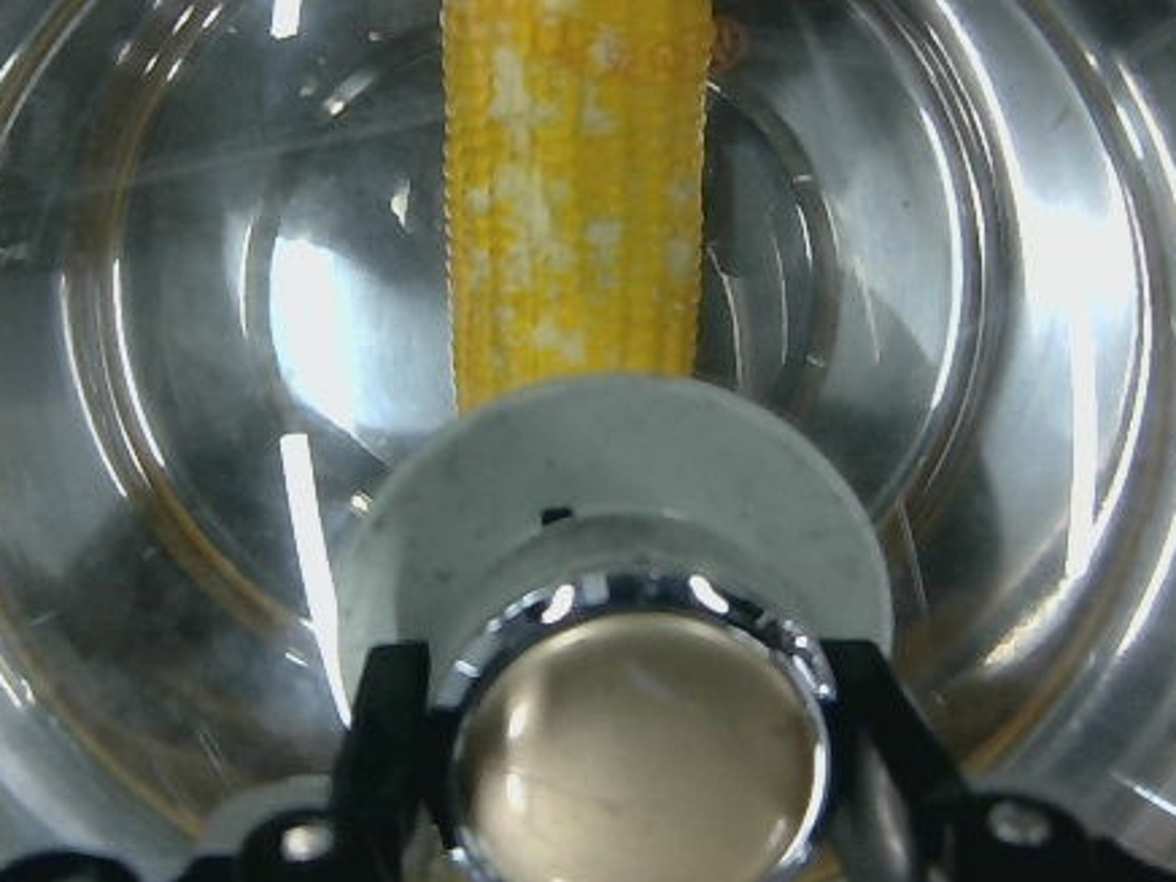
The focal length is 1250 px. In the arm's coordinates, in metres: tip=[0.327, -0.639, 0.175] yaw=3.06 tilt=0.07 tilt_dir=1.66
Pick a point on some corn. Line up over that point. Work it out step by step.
Corn: at (573, 68)
Going straight down, the gripper lands at: (621, 710)
Offset right in the picture ≈ -0.001 m
Offset up in the picture ≈ 0.079 m
Picture right, in the arm's axes = (cos(yaw), sin(yaw)) = (cos(3.06), sin(3.06)) = (-0.997, 0.082)
Picture up, in the arm's axes = (-sin(yaw), cos(yaw)) = (-0.082, -0.997)
Move = offset right · picture right + offset up · picture up = -0.001 · (-0.997, 0.082) + 0.079 · (-0.082, -0.997) = (-0.005, -0.079) m
Target = tip + move = (0.327, -0.639) + (-0.005, -0.079) = (0.322, -0.718) m
Length of the move = √((-0.005)² + (-0.079)²) = 0.079 m
Lined up before the move (within 0.02 m)? 0.079 ≥ 0.02, so no
